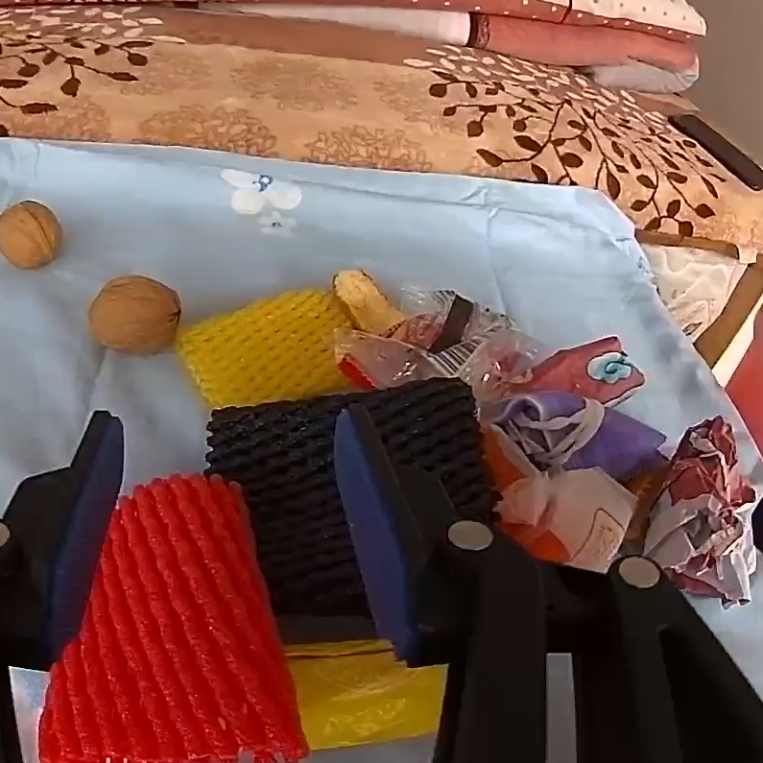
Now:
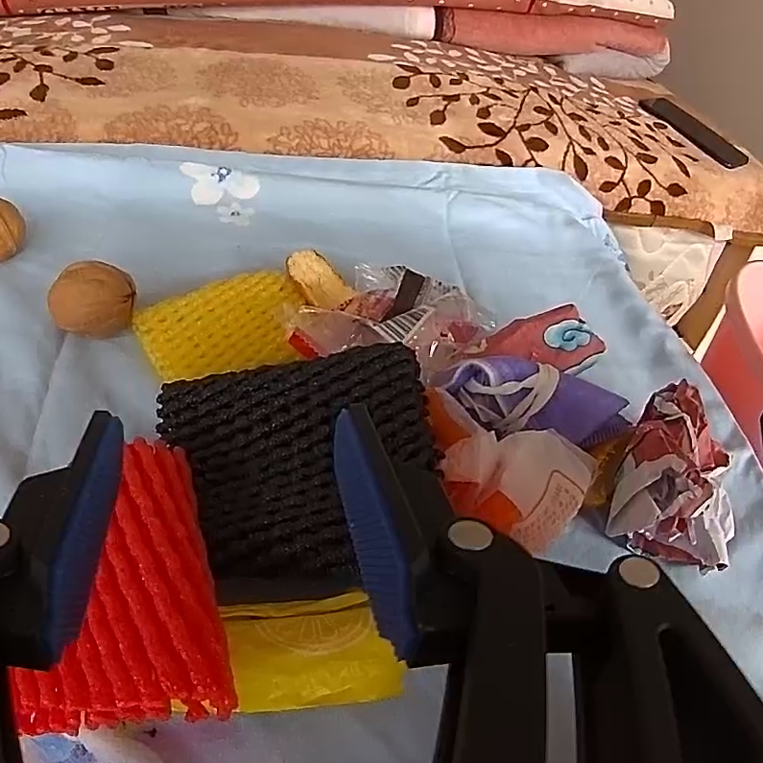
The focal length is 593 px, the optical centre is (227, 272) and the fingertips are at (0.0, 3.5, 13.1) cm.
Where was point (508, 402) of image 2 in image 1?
[554, 437]
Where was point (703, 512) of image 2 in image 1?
[733, 550]
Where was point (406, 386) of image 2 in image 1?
[465, 425]
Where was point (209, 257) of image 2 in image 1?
[254, 273]
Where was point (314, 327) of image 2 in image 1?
[365, 354]
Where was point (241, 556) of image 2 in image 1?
[300, 595]
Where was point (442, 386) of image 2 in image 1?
[492, 419]
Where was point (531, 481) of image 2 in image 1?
[578, 520]
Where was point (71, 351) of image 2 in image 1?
[112, 368]
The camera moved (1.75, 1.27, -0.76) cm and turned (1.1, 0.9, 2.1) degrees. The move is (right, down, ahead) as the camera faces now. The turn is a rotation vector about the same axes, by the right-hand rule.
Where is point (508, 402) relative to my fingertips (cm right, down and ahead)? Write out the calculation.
Same point in image 1: (554, 437)
Lens distortion: too large to triangulate
Depth by eye ≈ 19.8 cm
Right of the camera ≈ 10.4 cm
Down from the camera ≈ 4.8 cm
From the fingertips = (right, down, depth) - fingertips = (10.4, 4.8, 19.8) - (0.0, 3.5, 13.1) = (10.4, 1.3, 6.7) cm
Between the fingers? no
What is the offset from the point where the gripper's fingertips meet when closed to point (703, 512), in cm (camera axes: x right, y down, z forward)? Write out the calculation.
Same point in image 1: (733, 550)
Lens distortion: too large to triangulate
Depth by eye ≈ 15.1 cm
Right of the camera ≈ 17.5 cm
Down from the camera ≈ 8.8 cm
From the fingertips = (right, down, depth) - fingertips = (17.5, 8.8, 15.1) - (0.0, 3.5, 13.1) = (17.5, 5.3, 2.0) cm
Between the fingers? no
